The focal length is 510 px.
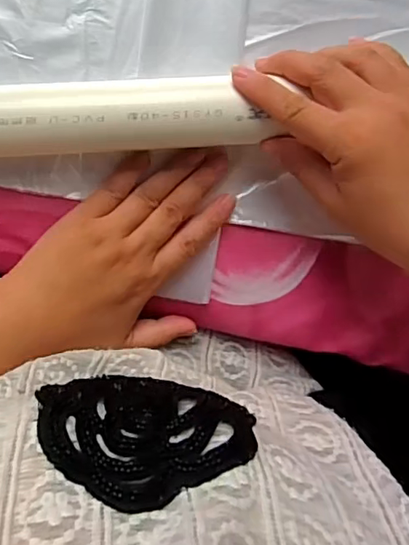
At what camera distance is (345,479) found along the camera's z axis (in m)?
0.287

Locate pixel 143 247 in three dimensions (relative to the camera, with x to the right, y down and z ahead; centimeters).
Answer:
(-3.7, -1.8, 30.0)

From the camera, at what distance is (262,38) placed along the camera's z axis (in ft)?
0.958

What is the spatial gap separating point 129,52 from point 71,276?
0.135 metres

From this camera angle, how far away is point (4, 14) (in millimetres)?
266

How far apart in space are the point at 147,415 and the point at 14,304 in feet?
0.309

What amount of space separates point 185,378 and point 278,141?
0.151 metres

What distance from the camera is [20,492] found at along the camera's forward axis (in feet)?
0.699

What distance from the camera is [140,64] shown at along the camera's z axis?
0.284 meters

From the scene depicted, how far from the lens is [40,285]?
286 millimetres

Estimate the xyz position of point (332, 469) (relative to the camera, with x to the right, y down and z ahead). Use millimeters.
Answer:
(63, 94, 292)

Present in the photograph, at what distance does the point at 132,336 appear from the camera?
33.0 centimetres

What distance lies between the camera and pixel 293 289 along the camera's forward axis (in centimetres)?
34.7

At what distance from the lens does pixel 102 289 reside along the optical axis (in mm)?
295

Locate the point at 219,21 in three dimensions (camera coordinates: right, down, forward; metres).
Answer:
(0.008, -0.151, 0.283)

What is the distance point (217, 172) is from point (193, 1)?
0.102m
